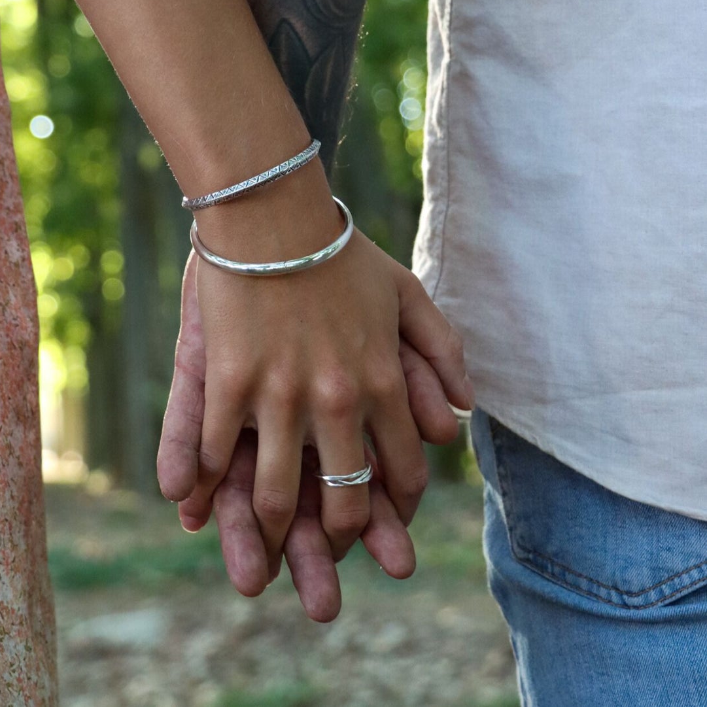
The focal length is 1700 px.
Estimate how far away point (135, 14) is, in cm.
70.4
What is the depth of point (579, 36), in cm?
78.8
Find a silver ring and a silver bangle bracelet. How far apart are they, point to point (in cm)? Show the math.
Silver ring: pixel (348, 479), depth ≈ 72.7 cm
Silver bangle bracelet: pixel (274, 264), depth ≈ 70.3 cm
Offset across the image ≈ 9.7 cm
Depth offset = 72.7 - 70.3 = 2.4 cm
Distance = √(offset across the image² + depth offset²) = √(9.7² + 2.4²) = 10.0 cm
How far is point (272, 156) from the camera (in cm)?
71.2
